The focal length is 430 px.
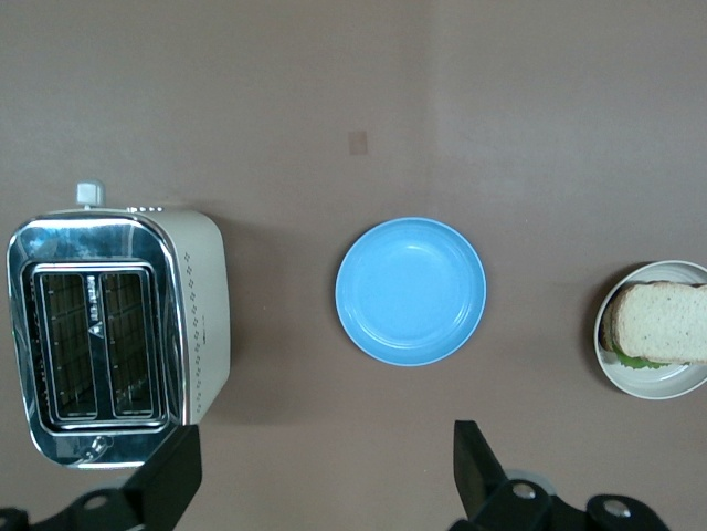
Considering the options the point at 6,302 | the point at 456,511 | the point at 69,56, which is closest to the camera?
the point at 69,56

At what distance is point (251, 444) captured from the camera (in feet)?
1.990

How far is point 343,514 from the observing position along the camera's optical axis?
630mm

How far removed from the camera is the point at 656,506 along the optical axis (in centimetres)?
65.0

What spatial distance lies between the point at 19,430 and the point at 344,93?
63.3 centimetres

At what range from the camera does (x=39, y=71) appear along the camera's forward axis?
1.709 feet

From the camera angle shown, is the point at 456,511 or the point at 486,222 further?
the point at 456,511

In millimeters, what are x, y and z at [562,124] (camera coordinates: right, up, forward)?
(271, 192, 559)

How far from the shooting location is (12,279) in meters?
0.380

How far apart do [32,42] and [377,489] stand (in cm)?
74.0

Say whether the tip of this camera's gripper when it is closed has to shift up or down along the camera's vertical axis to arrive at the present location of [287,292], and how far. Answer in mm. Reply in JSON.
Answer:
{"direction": "up", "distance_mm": 32}

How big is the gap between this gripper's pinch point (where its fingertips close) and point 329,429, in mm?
475

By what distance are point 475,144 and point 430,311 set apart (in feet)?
0.748

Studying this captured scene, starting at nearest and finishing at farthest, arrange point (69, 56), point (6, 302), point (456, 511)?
point (69, 56), point (6, 302), point (456, 511)

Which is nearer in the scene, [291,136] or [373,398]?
[291,136]

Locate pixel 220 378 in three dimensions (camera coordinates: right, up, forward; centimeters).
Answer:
(-16.8, -13.3, 52.4)

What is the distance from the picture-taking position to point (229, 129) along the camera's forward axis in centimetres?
54.2

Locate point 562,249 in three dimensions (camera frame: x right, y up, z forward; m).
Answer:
(0.282, 0.029, 0.585)

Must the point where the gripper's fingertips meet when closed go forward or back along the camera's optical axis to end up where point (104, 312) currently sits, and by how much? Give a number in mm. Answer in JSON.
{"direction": "forward", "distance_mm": 223}

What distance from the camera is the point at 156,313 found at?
0.393 metres

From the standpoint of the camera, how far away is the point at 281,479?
0.617 metres

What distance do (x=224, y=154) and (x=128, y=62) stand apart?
0.519ft

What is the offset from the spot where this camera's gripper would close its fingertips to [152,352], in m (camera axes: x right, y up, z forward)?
(-0.181, -0.015, 0.235)

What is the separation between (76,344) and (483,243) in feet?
1.581

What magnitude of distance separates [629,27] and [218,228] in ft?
1.926

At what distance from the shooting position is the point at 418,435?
2.019ft

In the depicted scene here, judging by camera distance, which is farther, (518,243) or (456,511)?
(456,511)
